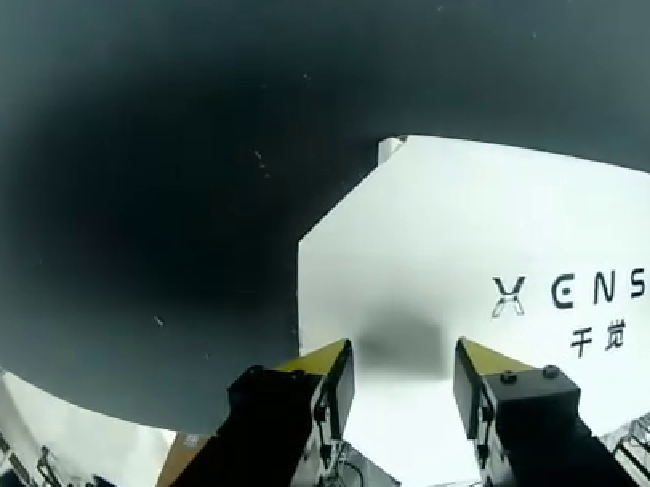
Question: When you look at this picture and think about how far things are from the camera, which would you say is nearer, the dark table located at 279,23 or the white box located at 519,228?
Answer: The white box is in front.

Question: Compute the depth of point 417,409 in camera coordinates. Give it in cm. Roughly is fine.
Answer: It's roughly 12 centimetres from the lens.

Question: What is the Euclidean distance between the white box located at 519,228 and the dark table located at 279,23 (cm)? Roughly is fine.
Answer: 14 centimetres

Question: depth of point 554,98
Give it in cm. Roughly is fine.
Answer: The camera is 14 centimetres from point 554,98.

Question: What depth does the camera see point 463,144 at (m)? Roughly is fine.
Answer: The camera is 0.11 metres from point 463,144.

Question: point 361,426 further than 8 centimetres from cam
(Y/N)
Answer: Y

